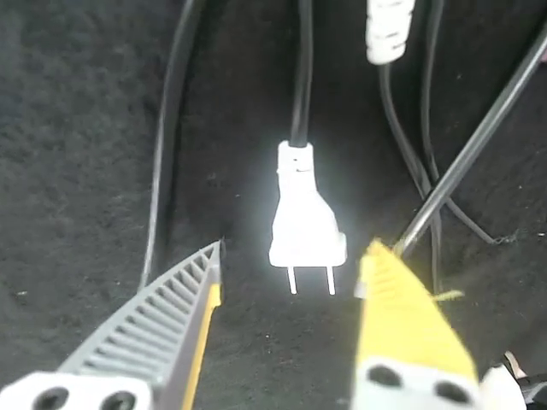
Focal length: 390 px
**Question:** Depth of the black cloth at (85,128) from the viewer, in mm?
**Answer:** About 94 millimeters.

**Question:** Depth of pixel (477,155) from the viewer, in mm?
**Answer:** About 113 millimeters.

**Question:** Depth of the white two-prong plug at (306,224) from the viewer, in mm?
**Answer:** About 115 millimeters.

